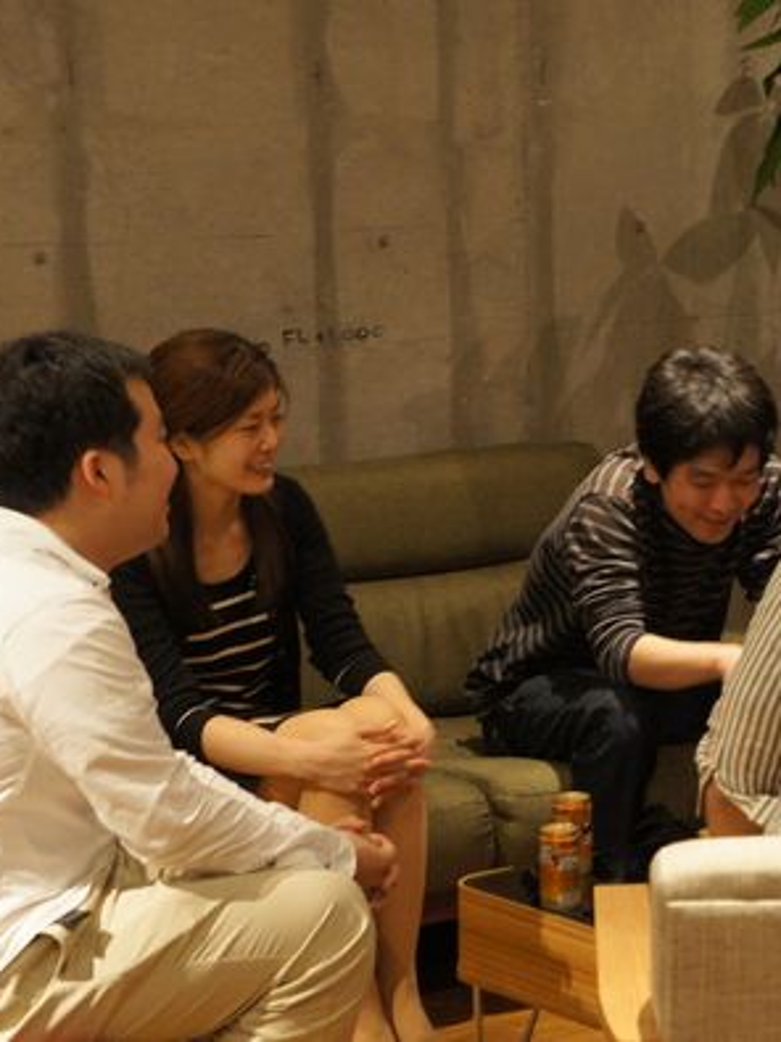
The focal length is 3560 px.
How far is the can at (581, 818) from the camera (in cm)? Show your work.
Endpoints: (588, 795), (590, 873)
Physical size ≈ 10.5 cm
Size in the image = √((590 - 588)² + (873 - 795)²) = 78 px
Depth = focal length · physical size / size in the image = 3560 · 10.5 / 78 = 479.2 cm
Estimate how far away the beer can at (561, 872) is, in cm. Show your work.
Endpoints: (560, 821), (563, 913)
Physical size ≈ 11.9 cm
Size in the image = √((563 - 560)² + (913 - 821)²) = 92 px
Depth = focal length · physical size / size in the image = 3560 · 11.9 / 92 = 460.5 cm
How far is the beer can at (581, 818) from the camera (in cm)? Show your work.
Endpoints: (588, 795), (590, 875)
Physical size ≈ 10.7 cm
Size in the image = √((590 - 588)² + (875 - 795)²) = 80 px
Depth = focal length · physical size / size in the image = 3560 · 10.7 / 80 = 476.1 cm
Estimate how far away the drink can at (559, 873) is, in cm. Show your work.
Endpoints: (562, 820), (564, 913)
Physical size ≈ 12.0 cm
Size in the image = √((564 - 562)² + (913 - 820)²) = 93 px
Depth = focal length · physical size / size in the image = 3560 · 12.0 / 93 = 459.4 cm
